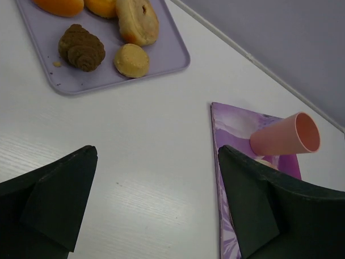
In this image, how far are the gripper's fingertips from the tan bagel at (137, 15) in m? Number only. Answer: 0.330
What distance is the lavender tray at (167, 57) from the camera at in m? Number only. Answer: 0.486
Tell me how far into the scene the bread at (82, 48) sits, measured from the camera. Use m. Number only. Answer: 0.333
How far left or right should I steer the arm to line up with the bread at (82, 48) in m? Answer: left 0.119
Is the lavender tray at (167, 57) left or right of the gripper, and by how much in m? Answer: right 0.010
